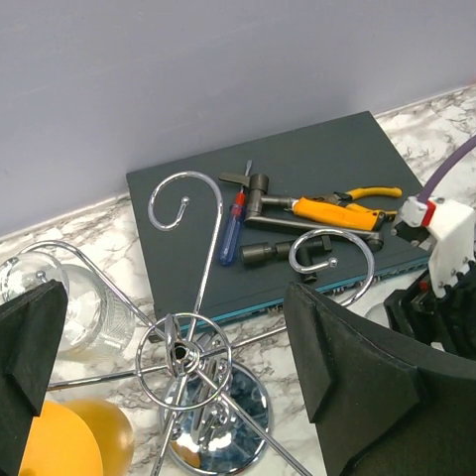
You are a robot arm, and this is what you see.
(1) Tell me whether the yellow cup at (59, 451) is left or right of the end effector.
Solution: Left
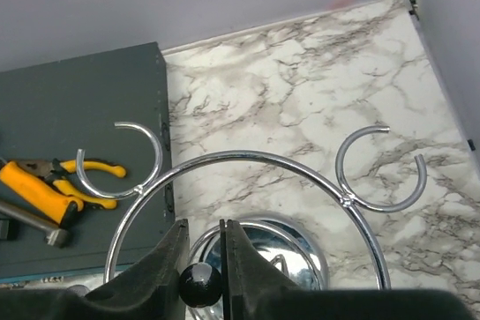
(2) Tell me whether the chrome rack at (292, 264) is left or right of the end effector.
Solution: Right
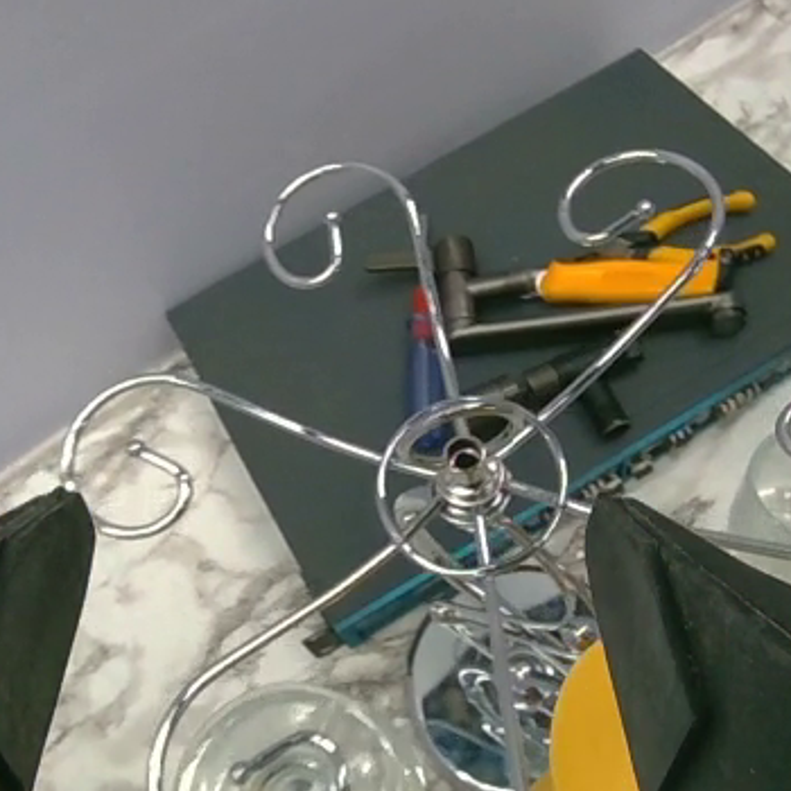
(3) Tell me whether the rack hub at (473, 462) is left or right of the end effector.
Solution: Right
